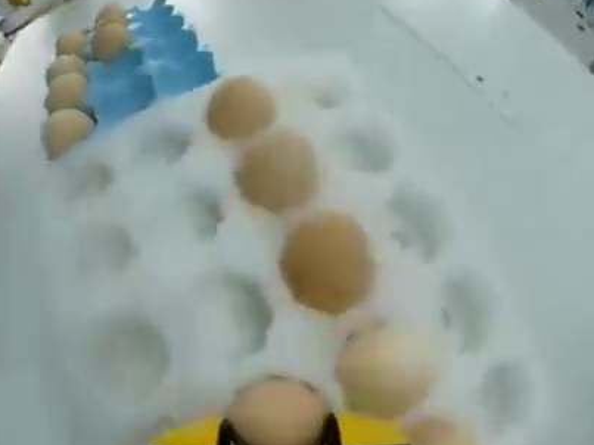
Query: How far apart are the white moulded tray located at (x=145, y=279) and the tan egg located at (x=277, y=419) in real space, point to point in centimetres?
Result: 8.8 cm
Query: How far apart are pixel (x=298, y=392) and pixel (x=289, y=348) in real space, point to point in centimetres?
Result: 2.3 cm
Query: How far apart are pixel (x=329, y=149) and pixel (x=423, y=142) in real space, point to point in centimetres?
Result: 8.9 cm
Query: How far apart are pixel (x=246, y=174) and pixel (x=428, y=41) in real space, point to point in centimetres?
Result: 29.2 cm
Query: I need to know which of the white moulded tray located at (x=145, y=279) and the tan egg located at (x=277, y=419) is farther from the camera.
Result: the white moulded tray
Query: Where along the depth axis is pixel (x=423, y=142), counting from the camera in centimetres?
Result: 21.0 cm
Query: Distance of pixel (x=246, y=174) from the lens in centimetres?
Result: 15.0 cm
